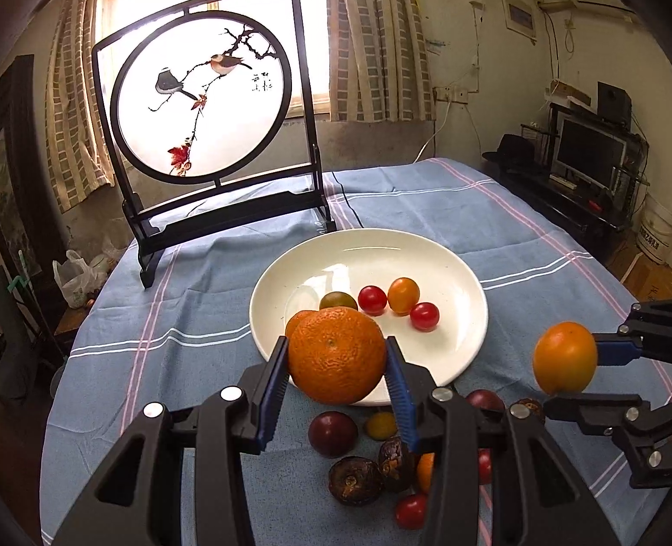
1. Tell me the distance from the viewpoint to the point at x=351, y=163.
Maybe 113.0 cm.
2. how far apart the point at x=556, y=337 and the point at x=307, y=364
Estimated: 11.3 cm.
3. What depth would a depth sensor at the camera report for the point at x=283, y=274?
Roughly 33.1 cm.
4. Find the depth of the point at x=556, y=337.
The camera is 8.9 cm from the point at x=556, y=337.
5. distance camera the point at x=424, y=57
Around 73.5 cm.
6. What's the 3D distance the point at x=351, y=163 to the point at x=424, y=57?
My estimate is 58.4 cm.
